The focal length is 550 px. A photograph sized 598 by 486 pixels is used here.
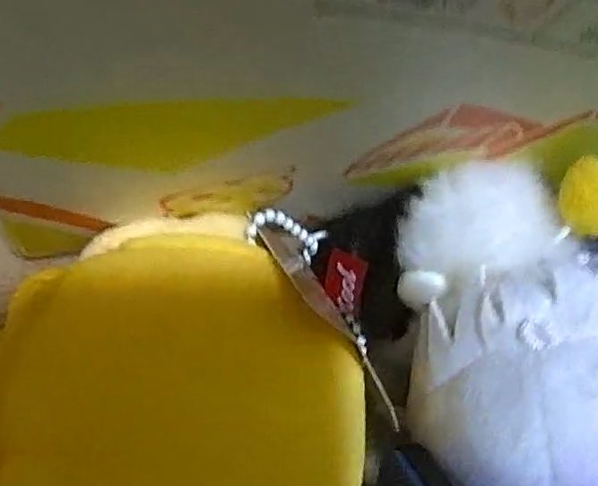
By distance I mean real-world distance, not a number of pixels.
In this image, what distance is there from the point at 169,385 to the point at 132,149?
3.9 centimetres

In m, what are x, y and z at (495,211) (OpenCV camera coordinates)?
(0.040, -0.007, 0.106)

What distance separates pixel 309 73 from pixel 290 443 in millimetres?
59

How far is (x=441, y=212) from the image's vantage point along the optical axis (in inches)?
4.28

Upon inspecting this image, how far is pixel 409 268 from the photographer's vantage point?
11.1cm

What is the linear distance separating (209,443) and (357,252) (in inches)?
2.39

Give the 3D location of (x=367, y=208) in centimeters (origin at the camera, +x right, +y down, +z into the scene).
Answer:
(1.7, -0.8, 13.5)

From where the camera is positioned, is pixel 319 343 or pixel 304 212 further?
pixel 304 212

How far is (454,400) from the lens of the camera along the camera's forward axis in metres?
0.094

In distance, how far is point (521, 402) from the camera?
0.085 metres

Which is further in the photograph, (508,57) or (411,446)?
(411,446)

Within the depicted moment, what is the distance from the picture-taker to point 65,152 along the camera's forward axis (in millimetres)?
79

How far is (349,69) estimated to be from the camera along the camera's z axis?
74 millimetres

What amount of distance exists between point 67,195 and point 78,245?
30 mm

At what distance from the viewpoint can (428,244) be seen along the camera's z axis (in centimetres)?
10.9

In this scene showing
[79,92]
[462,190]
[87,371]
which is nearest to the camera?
[79,92]

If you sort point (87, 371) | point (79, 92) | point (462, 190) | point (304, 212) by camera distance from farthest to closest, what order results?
point (304, 212) → point (462, 190) → point (87, 371) → point (79, 92)

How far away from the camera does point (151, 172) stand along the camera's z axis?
9.3 centimetres

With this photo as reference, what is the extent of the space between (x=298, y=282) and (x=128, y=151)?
3.8 cm

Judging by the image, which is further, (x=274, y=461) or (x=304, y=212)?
(x=304, y=212)

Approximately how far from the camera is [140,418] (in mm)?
86

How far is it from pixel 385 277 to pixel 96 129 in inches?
2.93

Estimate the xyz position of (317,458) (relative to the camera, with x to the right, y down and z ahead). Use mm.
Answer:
(4, 36, 89)
